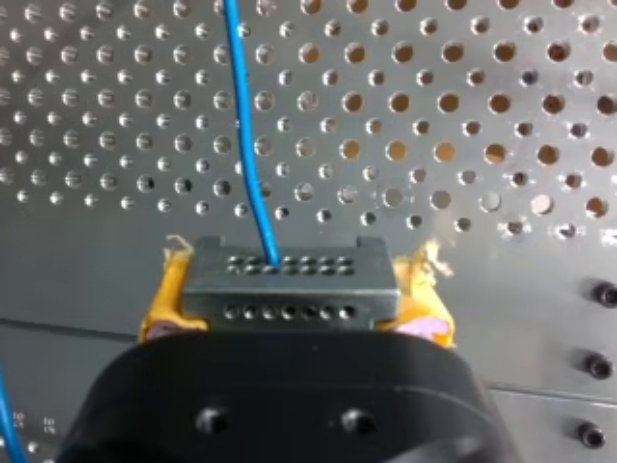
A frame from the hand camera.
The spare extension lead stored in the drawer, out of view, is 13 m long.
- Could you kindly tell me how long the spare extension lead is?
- 13 m
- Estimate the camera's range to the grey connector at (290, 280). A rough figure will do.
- Roughly 4 in from the viewpoint.
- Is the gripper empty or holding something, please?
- Holding something
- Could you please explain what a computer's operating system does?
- An operating system manages a computer's hardware and lets other programs run on it.
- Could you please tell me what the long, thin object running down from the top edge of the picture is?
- It is a blue cable.
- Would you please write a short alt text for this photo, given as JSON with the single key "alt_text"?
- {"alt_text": "A gripper with yellow-orange fingertips holds a grey block with rows of holes, with a blue cable in it, in front of a perforated metal panel."}
